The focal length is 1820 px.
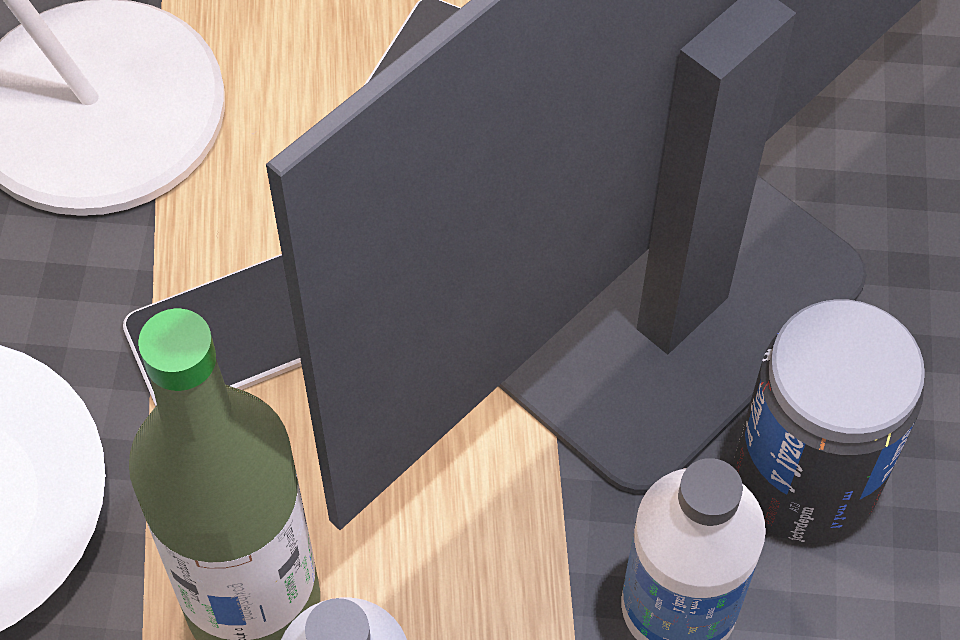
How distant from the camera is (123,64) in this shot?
3.863ft

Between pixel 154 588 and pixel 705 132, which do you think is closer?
pixel 705 132

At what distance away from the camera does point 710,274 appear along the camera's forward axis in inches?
41.00

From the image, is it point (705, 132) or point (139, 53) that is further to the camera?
point (139, 53)

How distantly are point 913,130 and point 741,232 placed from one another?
20.6 cm

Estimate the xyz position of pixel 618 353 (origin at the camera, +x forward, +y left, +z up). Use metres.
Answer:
(1.083, -0.082, -0.020)

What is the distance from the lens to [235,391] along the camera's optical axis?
831 mm

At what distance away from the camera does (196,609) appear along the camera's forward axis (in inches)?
36.93

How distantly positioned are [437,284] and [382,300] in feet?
0.138

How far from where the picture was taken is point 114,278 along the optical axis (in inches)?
44.09

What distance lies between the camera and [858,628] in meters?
1.010

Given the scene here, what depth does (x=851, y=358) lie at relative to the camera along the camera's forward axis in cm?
93.1

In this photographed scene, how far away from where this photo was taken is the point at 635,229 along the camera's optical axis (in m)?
0.978

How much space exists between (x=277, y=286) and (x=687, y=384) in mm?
254

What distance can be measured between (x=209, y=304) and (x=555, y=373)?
0.213 m

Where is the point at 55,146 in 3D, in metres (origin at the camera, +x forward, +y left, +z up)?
(1.146, 0.267, 0.109)

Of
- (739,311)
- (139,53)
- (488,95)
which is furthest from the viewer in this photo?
(139,53)
